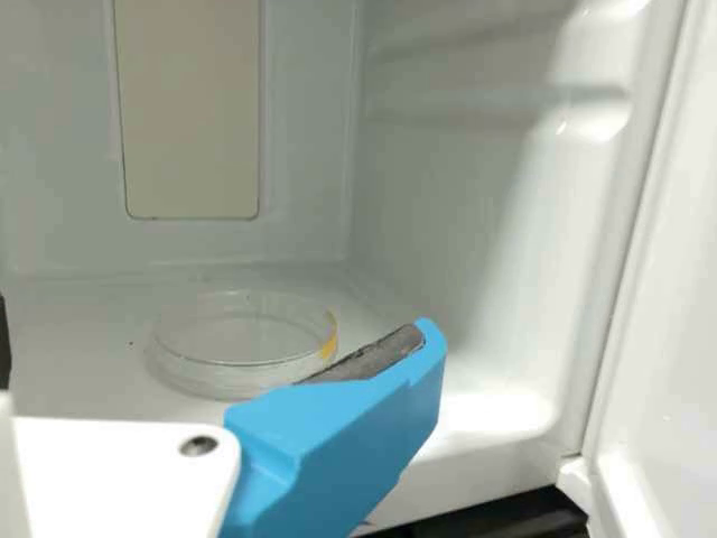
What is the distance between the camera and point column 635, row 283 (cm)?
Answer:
20.8 centimeters
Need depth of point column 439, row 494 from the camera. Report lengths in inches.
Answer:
8.9 inches
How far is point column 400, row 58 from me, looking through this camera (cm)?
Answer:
36.1 centimeters
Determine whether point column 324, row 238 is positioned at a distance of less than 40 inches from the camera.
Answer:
yes
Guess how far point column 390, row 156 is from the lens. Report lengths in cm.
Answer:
38.2 centimeters
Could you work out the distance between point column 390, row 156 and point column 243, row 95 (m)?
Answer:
0.125 meters
